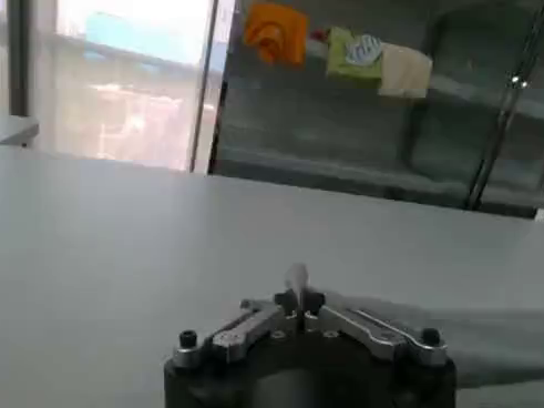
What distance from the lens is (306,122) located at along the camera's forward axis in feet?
5.130

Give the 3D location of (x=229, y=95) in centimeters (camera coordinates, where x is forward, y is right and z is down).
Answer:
(145.1, -16.6, -42.6)

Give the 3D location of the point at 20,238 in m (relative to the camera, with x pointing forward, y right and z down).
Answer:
(0.297, -0.205, 0.028)

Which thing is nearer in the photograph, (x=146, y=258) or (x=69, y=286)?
(x=69, y=286)

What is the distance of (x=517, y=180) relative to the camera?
1.960m

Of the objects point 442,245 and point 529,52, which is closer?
point 442,245

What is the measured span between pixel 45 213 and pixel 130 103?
135.7 centimetres

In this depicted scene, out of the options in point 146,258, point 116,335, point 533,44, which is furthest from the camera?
point 533,44

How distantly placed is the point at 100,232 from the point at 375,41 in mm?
1096

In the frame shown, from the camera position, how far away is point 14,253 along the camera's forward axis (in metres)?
0.277

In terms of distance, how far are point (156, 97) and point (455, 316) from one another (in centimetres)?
153.7

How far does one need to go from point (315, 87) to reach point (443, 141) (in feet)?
1.863

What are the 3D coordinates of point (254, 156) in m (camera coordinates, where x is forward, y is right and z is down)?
(1.150, -0.055, -0.147)

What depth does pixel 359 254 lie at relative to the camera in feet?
1.388

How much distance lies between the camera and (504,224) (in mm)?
732

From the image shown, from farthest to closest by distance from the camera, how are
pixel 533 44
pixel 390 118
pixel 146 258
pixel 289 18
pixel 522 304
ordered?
pixel 390 118 > pixel 533 44 > pixel 289 18 > pixel 522 304 > pixel 146 258

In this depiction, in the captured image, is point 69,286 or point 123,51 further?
point 123,51

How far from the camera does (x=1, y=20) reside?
1.396 meters

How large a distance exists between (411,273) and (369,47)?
37.41 inches

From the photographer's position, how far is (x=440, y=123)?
150.4 cm

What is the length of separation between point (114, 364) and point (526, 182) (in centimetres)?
233.5

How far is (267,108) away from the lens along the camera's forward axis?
1.503m

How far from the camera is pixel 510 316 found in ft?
1.094
